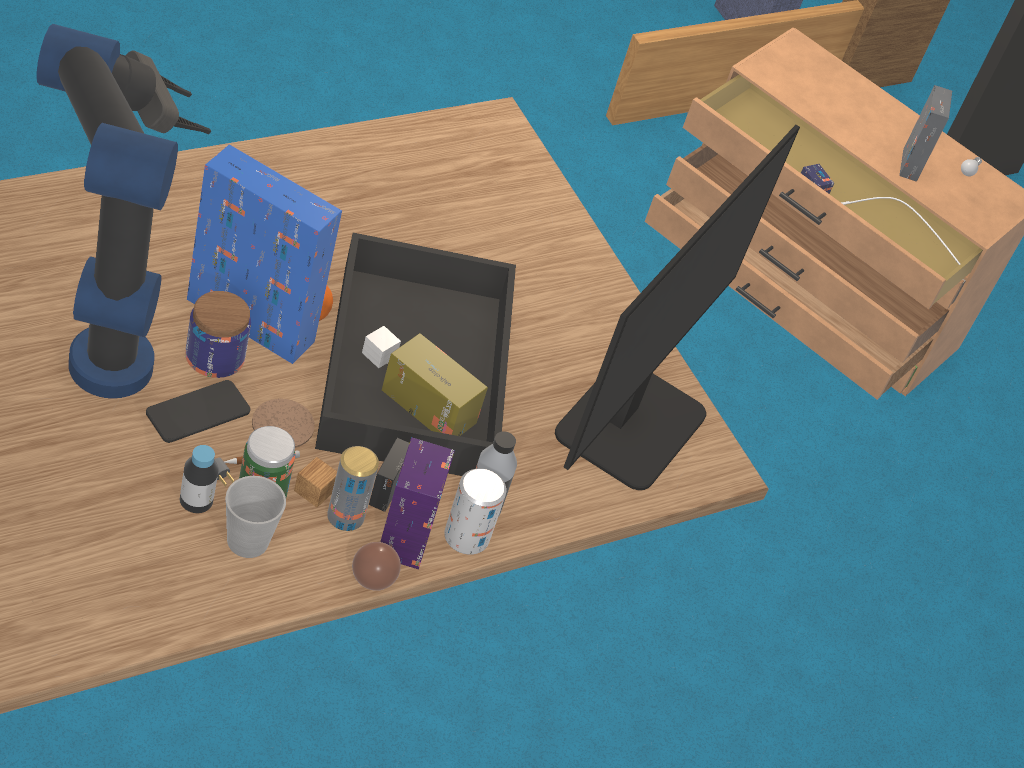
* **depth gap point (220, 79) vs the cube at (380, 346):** 155 cm
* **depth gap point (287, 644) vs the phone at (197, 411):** 72 cm
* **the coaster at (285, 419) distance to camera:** 289 cm
